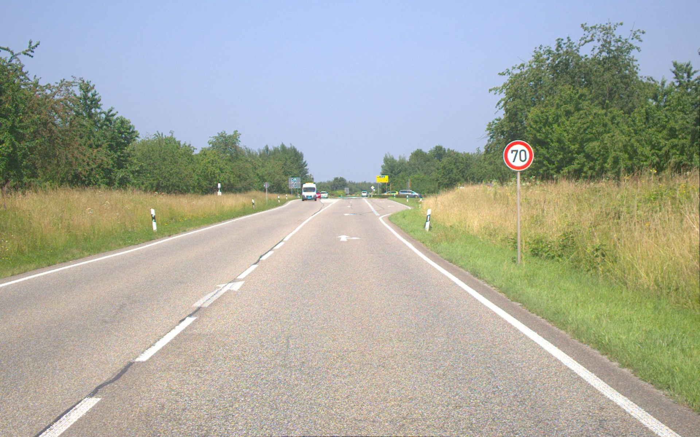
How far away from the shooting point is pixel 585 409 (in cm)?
906

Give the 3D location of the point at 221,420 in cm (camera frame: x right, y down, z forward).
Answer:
(-87, 142, 864)

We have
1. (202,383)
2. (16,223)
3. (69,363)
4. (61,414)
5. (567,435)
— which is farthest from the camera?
(16,223)

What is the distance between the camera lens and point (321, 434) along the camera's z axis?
8.09 metres

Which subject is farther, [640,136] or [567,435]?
[640,136]

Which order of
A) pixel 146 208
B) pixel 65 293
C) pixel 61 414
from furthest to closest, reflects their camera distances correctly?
pixel 146 208, pixel 65 293, pixel 61 414

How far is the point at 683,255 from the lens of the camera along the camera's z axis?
18.2m

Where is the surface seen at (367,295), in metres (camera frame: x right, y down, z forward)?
(0.30, 1.23, 18.89)

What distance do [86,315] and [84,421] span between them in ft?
25.4

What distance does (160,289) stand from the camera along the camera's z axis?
66.7 feet

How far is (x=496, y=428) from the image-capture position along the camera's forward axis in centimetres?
828

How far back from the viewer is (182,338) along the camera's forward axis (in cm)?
1354

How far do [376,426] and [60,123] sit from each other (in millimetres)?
65477

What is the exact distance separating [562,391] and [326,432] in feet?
8.16

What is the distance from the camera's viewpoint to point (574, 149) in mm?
74717

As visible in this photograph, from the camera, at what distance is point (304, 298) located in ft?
61.0

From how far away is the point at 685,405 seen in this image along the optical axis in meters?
9.01

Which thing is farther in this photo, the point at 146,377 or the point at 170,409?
the point at 146,377

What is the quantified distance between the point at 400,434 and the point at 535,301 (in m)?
9.37

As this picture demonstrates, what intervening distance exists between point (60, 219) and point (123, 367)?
985 inches

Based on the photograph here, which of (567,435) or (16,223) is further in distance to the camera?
(16,223)

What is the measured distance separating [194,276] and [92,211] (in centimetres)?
2259

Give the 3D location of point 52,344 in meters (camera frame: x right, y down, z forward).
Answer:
(-3.09, 1.35, 13.05)
